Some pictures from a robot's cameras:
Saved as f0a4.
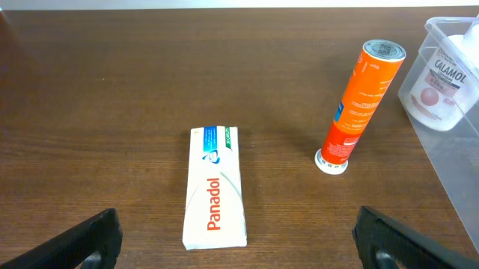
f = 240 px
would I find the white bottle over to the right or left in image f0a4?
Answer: right
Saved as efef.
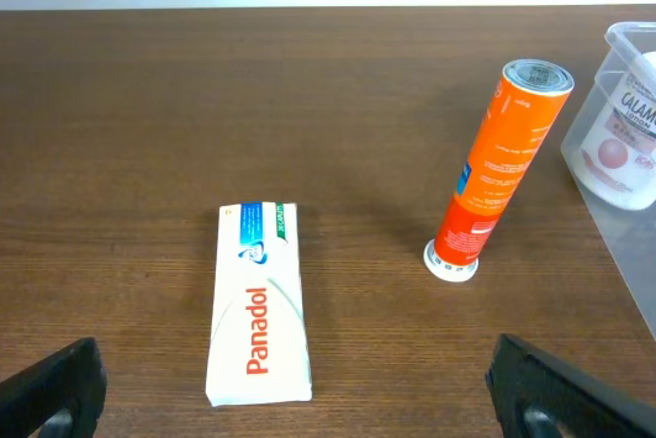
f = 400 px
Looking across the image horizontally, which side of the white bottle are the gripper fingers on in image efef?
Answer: left
